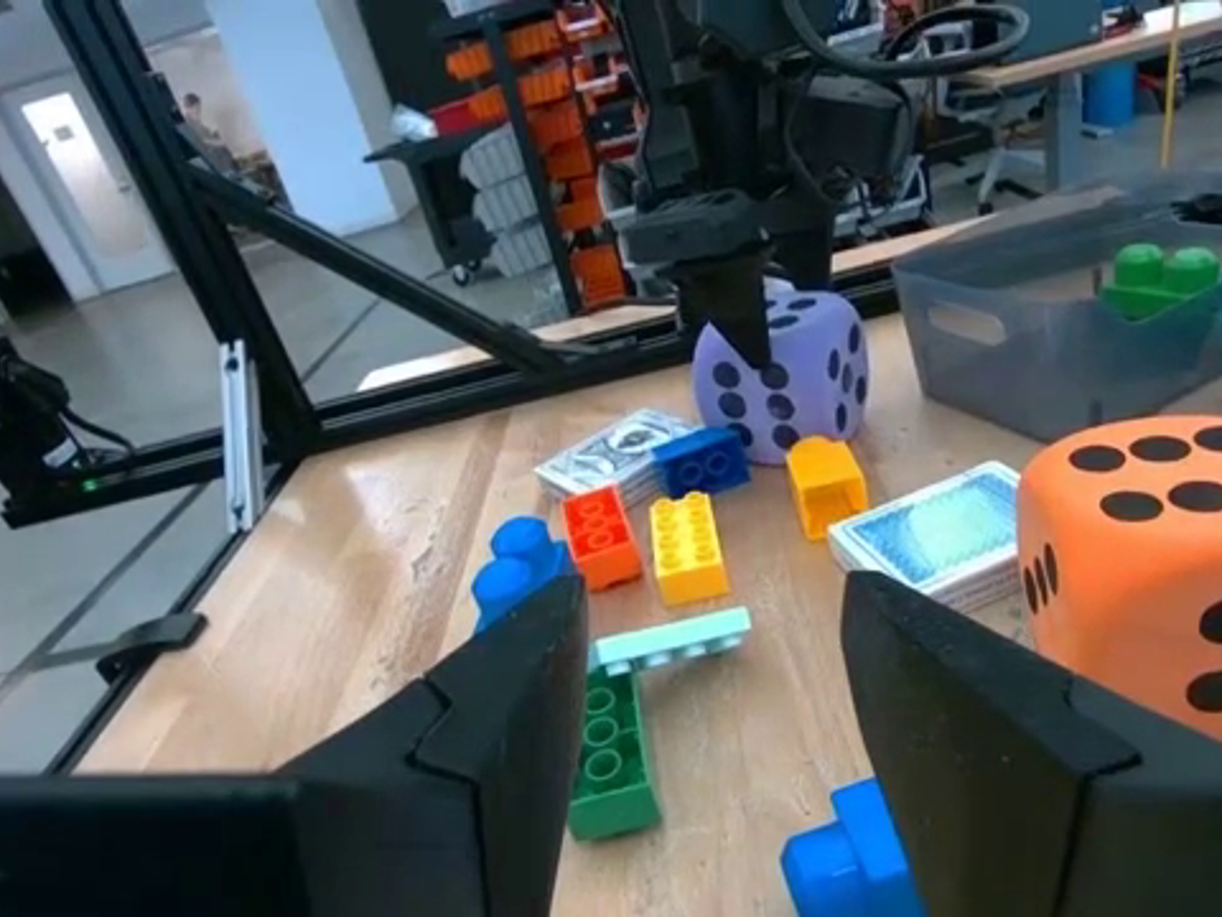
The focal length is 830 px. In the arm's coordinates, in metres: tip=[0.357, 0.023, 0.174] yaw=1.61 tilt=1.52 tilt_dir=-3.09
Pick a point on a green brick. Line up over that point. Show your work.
Green brick: pixel (614, 788)
Going straight down, the gripper lands: below the picture
Error right in the picture ≈ -0.057 m
Error up in the picture ≈ 0.121 m
Picture right, in the arm's axes = (cos(yaw), sin(yaw)) = (cos(1.61), sin(1.61)) = (-0.039, 0.999)
Picture up, in the arm's axes = (-sin(yaw), cos(yaw)) = (-0.999, -0.039)
Move = error right · picture right + error up · picture up = -0.057 · (-0.039, 0.999) + 0.121 · (-0.999, -0.039) = (-0.119, -0.062) m
Target = tip + move = (0.357, 0.023) + (-0.119, -0.062) = (0.238, -0.039) m
Length of the move = √((-0.119)² + (-0.062)²) = 0.134 m
Already lined up (within 0.02 m)? 0.134 ≥ 0.02, so no
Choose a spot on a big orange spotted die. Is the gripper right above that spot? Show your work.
Big orange spotted die: pixel (1197, 551)
Going straight down, the gripper lands: below the picture
Error right in the picture ≈ 0.127 m
Error up in the picture ≈ 0.106 m
Picture right, in the arm's axes = (cos(yaw), sin(yaw)) = (cos(1.61), sin(1.61)) = (-0.039, 0.999)
Picture up, in the arm's axes = (-sin(yaw), cos(yaw)) = (-0.999, -0.039)
Move = error right · picture right + error up · picture up = 0.127 · (-0.039, 0.999) + 0.106 · (-0.999, -0.039) = (-0.111, 0.123) m
Target = tip + move = (0.357, 0.023) + (-0.111, 0.123) = (0.246, 0.146) m
Length of the move = √((-0.111)² + 0.123²) = 0.166 m
Lined up (within 0.02 m)? 0.166 ≥ 0.02, so no
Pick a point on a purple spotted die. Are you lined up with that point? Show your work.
Purple spotted die: pixel (790, 403)
Going straight down, the gripper lands: below the picture
Error right in the picture ≈ 0.049 m
Error up in the picture ≈ 0.332 m
Picture right, in the arm's axes = (cos(yaw), sin(yaw)) = (cos(1.61), sin(1.61)) = (-0.039, 0.999)
Picture up, in the arm's axes = (-sin(yaw), cos(yaw)) = (-0.999, -0.039)
Move = error right · picture right + error up · picture up = 0.049 · (-0.039, 0.999) + 0.332 · (-0.999, -0.039) = (-0.334, 0.036) m
Target = tip + move = (0.357, 0.023) + (-0.334, 0.036) = (0.023, 0.059) m
Length of the move = √((-0.334)² + 0.036²) = 0.336 m
Lined up (within 0.02 m)? 0.336 ≥ 0.02, so no
